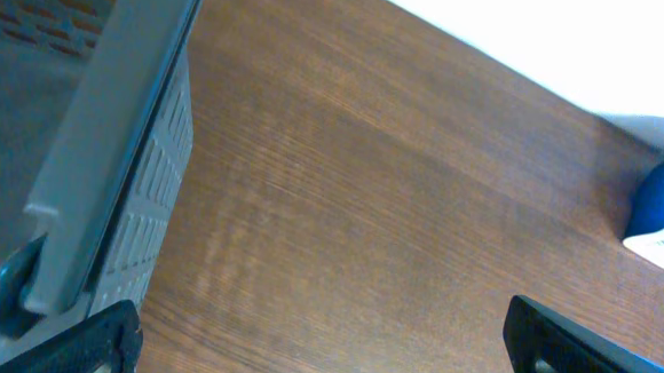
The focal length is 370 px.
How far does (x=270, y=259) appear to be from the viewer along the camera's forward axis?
36.0 cm

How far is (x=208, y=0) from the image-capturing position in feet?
1.269

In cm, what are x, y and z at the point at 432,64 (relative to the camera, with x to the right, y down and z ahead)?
(11.6, -14.1, 43.1)

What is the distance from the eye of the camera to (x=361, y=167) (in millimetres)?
394

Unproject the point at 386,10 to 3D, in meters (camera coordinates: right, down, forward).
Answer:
(0.063, -0.203, 0.429)

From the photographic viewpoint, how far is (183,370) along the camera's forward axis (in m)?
0.329

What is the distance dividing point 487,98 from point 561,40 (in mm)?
91

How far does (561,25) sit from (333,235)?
1.029 ft

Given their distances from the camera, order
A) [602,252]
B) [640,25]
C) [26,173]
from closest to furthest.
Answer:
[26,173] → [640,25] → [602,252]

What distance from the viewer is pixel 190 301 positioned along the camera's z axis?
33.9 centimetres

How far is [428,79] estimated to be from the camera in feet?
1.401

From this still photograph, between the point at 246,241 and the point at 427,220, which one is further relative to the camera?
the point at 427,220

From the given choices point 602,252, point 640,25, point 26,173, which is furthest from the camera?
point 602,252

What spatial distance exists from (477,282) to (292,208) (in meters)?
0.215

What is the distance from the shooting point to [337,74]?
0.404 metres

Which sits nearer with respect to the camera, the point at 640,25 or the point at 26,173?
the point at 26,173

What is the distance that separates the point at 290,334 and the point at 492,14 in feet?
1.286

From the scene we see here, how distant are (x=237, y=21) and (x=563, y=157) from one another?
40.9cm

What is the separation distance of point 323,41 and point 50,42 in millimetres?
254

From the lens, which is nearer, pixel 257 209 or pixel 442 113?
pixel 257 209

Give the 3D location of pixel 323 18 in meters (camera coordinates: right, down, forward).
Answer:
(-0.010, -0.186, 0.411)

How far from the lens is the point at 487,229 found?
1.358 feet

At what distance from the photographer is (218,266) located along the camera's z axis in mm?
348
